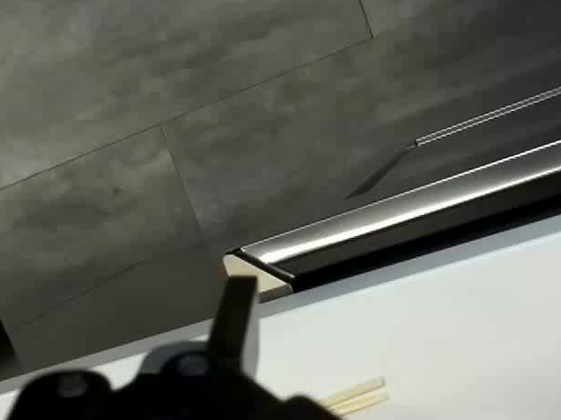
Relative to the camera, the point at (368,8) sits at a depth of 4.0 ft.
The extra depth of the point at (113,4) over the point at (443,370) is 3.2 ft.
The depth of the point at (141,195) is 4.7 ft.
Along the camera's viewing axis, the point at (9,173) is 5.0 ft out.
